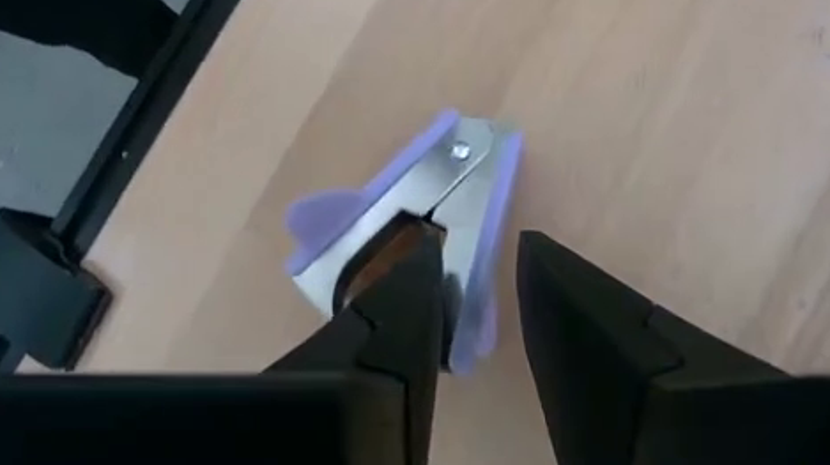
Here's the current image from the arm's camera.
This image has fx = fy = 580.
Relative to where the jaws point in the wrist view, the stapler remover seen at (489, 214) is 0.2 cm up.
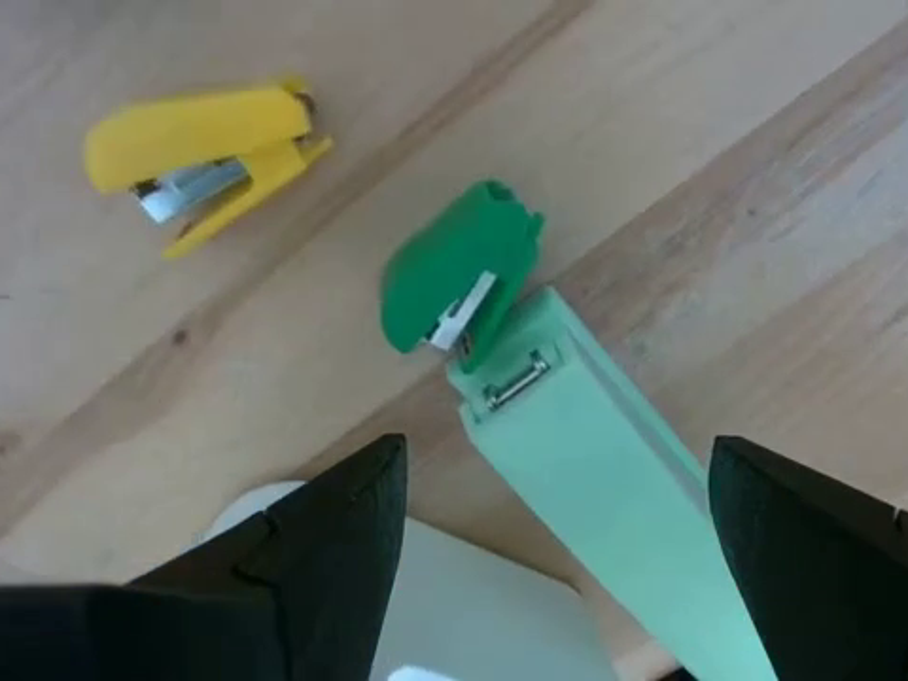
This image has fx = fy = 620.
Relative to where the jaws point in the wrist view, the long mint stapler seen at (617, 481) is 1.3 cm down.
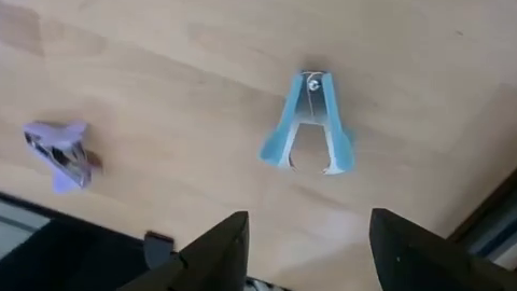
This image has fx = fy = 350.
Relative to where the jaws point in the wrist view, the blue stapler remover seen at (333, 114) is 1.7 cm up.
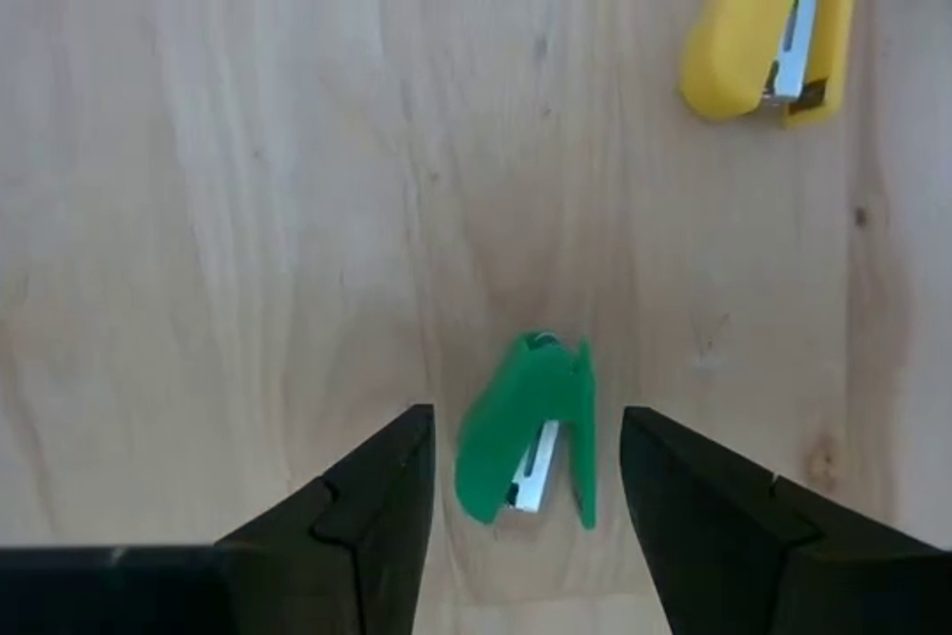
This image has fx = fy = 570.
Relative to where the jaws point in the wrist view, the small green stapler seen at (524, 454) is 1.1 cm down.
